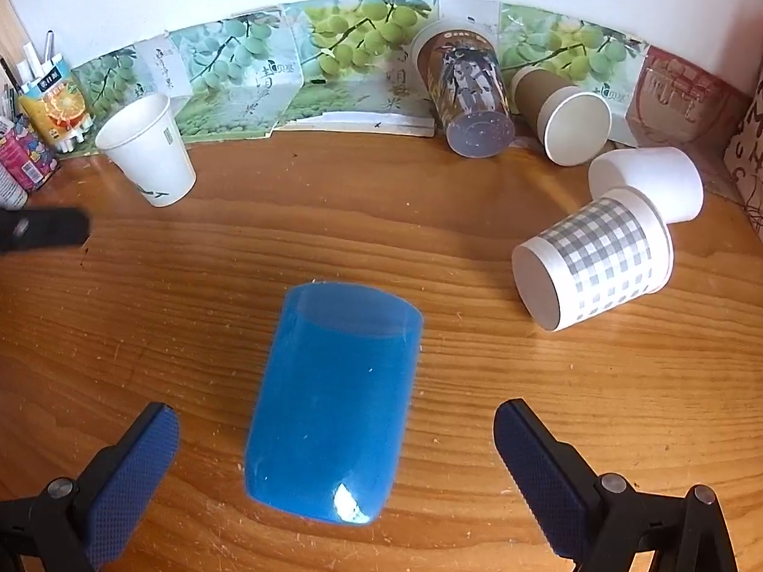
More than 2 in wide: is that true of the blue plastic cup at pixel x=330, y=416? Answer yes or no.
Yes.

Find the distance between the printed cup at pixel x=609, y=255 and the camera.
Approximately 6.3 in.

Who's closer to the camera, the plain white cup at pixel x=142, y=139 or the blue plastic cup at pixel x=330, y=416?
The blue plastic cup.

